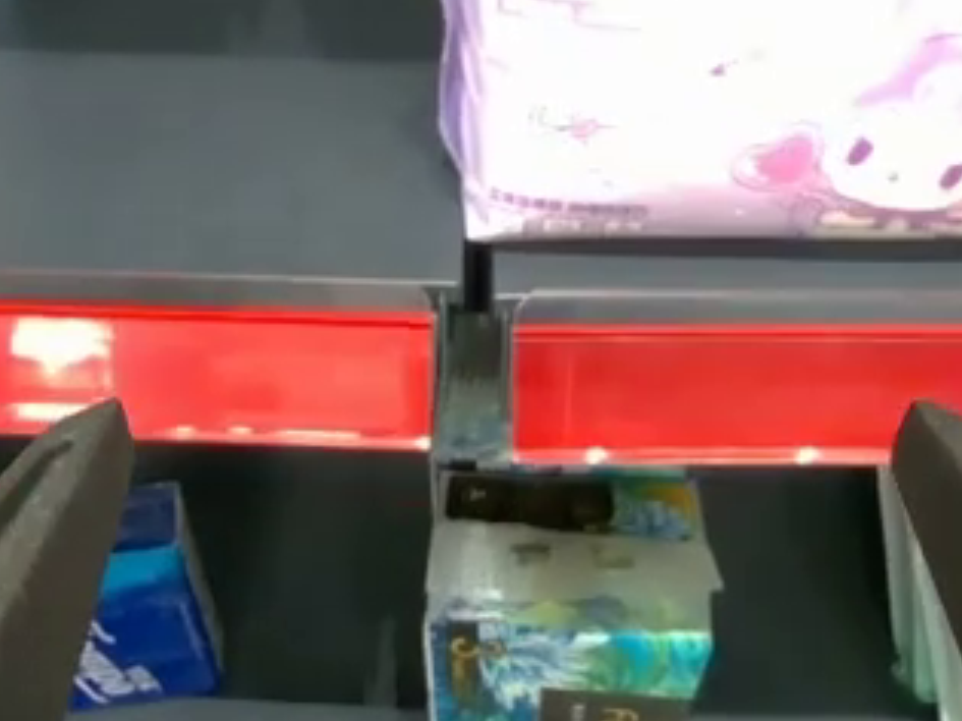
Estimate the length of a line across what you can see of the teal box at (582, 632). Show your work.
True size ≈ 13.0 cm
Endpoints: (425, 625), (712, 639)
Size in the image = sqrt((712 - 425)^2 + (639 - 625)^2) = 287 px
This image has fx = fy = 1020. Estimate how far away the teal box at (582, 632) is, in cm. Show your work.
Depth = focal length * true size / size in the image = 1020 * 13.0 / 287 = 46.2 cm
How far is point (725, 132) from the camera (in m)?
0.253
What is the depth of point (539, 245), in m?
0.297
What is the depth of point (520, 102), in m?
0.257
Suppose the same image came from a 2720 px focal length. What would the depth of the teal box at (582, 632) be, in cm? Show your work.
Depth = focal length * true size / size in the image = 2720 * 13.0 / 287 = 123.2 cm
